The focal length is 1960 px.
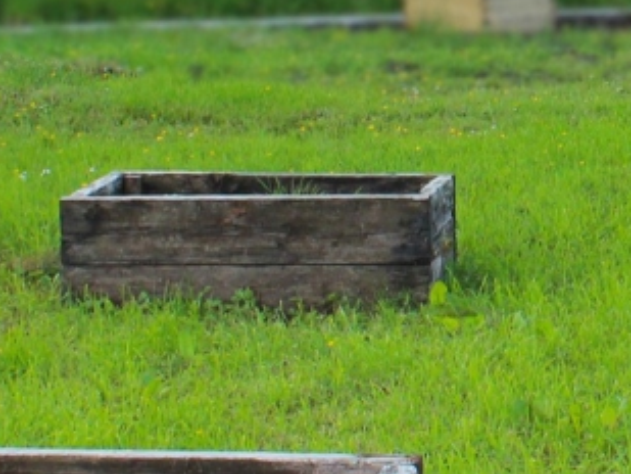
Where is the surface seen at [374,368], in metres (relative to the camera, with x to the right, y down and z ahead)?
(0.20, 0.44, 6.48)

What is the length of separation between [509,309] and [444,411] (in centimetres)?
118

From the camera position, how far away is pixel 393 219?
718 centimetres

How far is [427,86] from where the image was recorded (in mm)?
12539

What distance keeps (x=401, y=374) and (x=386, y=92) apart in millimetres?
5936

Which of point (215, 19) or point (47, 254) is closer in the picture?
point (47, 254)

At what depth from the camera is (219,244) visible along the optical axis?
287 inches

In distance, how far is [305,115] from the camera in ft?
37.1

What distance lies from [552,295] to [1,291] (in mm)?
2150

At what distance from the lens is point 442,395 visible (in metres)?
6.18

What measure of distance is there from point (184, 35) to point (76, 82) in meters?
3.44

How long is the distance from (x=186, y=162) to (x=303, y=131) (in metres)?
1.19

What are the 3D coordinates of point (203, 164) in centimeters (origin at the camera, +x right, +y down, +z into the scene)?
(-56, -36, 970)

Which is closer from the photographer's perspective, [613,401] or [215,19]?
[613,401]

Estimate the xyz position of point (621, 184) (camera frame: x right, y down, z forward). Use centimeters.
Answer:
(141, -24, 901)

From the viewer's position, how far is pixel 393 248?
7201 millimetres

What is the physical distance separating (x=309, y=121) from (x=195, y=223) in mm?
3900

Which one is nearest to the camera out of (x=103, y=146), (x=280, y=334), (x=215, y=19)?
(x=280, y=334)

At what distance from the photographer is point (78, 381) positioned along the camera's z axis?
6.46 metres

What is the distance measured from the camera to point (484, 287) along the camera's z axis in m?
7.40

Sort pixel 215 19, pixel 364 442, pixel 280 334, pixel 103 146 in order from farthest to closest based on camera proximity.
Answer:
pixel 215 19 → pixel 103 146 → pixel 280 334 → pixel 364 442

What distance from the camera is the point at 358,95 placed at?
1196 centimetres

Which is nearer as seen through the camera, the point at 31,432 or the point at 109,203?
the point at 31,432
